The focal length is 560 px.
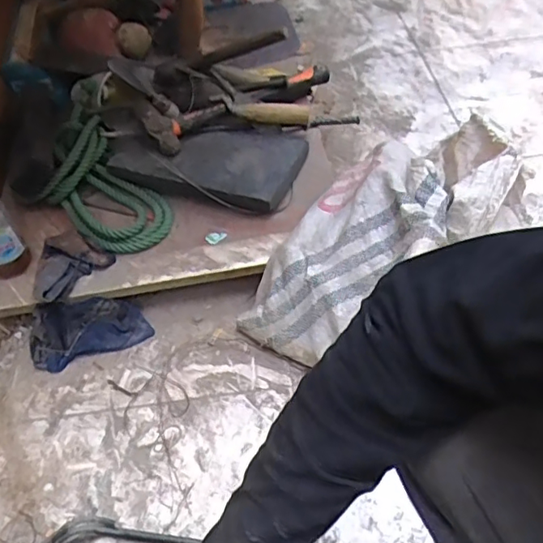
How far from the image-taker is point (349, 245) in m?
0.748

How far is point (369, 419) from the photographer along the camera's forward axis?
329mm

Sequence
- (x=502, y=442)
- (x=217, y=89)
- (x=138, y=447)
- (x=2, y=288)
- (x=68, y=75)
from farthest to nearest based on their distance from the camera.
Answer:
(x=68, y=75), (x=217, y=89), (x=2, y=288), (x=138, y=447), (x=502, y=442)

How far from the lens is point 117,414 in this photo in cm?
75.9

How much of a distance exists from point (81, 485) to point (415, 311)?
0.551 m

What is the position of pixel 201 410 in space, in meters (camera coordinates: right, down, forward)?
(-0.094, 0.186, 0.752)

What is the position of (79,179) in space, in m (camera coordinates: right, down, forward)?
(-0.310, -0.148, 0.903)

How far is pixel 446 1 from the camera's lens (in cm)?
138.6

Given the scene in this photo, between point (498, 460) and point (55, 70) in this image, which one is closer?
point (498, 460)

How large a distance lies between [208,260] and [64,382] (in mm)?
267

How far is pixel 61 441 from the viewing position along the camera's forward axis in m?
0.739

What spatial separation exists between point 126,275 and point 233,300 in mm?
161

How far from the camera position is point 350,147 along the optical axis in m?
1.059

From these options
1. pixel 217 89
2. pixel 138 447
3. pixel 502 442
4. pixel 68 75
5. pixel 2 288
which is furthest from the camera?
pixel 68 75

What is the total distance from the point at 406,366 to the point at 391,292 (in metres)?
0.048

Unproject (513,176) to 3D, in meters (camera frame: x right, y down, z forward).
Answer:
(0.296, -0.117, 0.686)

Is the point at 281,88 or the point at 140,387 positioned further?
the point at 281,88

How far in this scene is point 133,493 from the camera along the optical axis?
689 mm

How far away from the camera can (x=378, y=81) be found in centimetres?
118.8

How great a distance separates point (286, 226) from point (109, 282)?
273 mm

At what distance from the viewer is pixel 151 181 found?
35.11 inches

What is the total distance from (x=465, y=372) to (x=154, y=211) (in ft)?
2.201

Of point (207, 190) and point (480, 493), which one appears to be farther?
point (207, 190)
